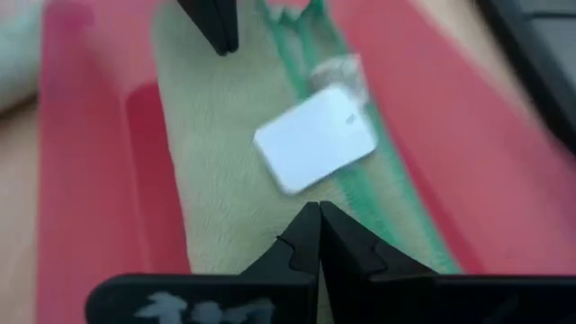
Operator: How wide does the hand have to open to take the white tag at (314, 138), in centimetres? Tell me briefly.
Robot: For the white tag at (314, 138), the width is 3.5 centimetres.
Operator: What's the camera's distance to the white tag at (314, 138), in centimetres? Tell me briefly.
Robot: Along the camera's viewing axis, the white tag at (314, 138) is 12.5 centimetres out.
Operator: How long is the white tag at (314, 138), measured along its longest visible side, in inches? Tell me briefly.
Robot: The overall length of the white tag at (314, 138) works out to 1.9 inches.
